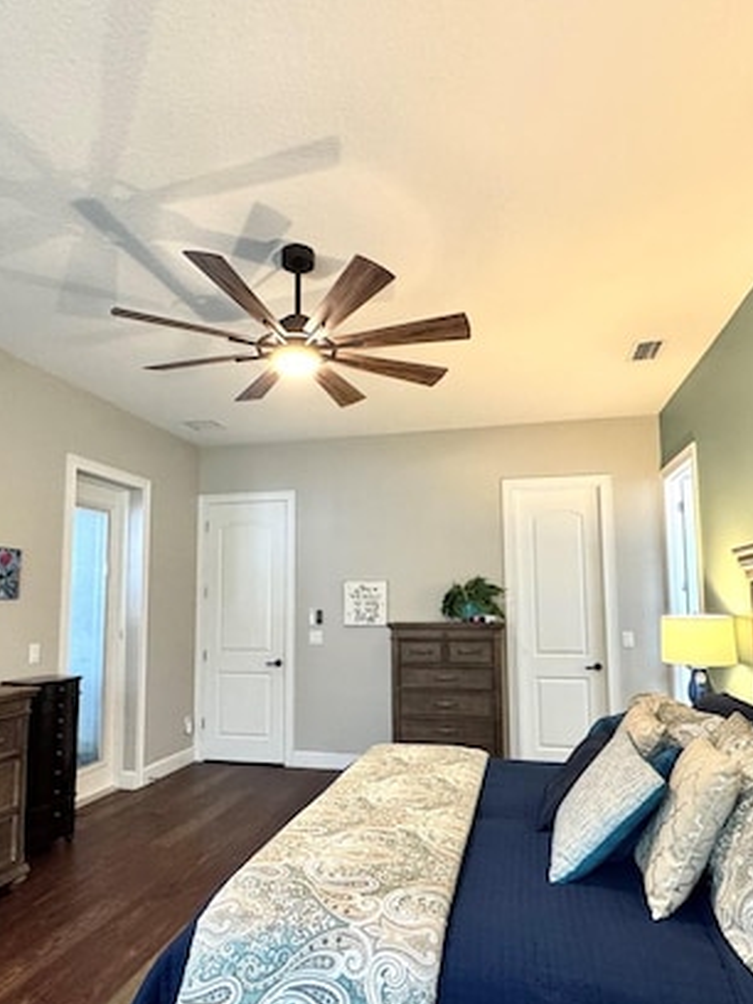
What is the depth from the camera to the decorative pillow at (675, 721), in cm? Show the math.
Edges: (628, 707), (708, 738)
Actual size across the line of sight: about 28.3 cm
Apparent size = sqrt((708 - 628)^2 + (738 - 707)^2) = 86 px
Focal length: about 640 px
Distance = focal length * actual size / apparent size = 640 * 28.3 / 86 = 210.6 cm
